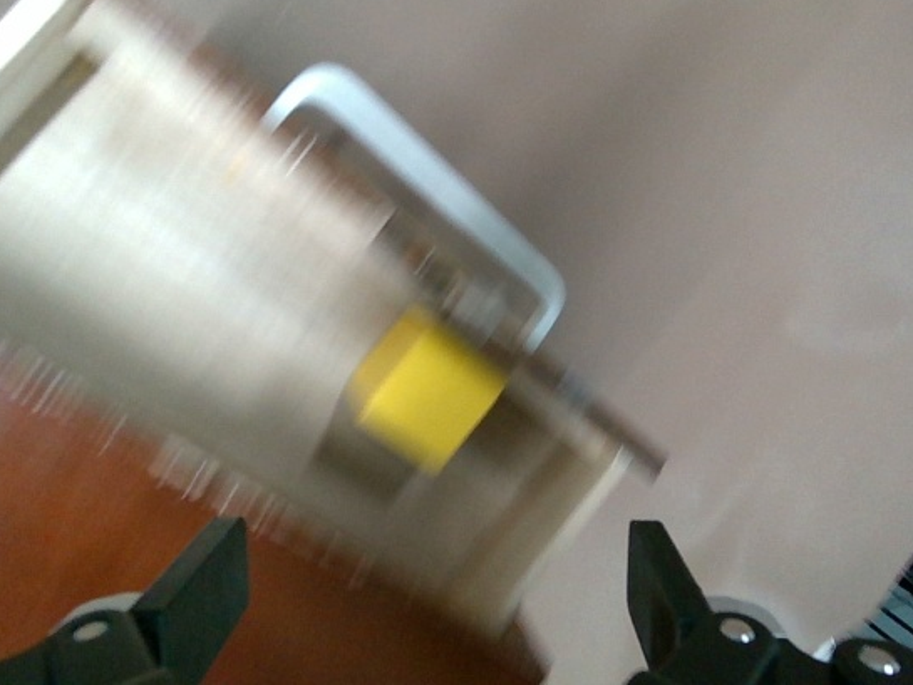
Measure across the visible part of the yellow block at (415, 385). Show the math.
Actual size: about 6.3 cm
Edge pixels: (370, 350), (472, 430)
Size in the image = sqrt((472 - 370)^2 + (430 - 350)^2) = 130 px
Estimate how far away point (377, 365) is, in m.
0.299
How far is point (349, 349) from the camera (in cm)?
32.0
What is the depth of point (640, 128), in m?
0.490
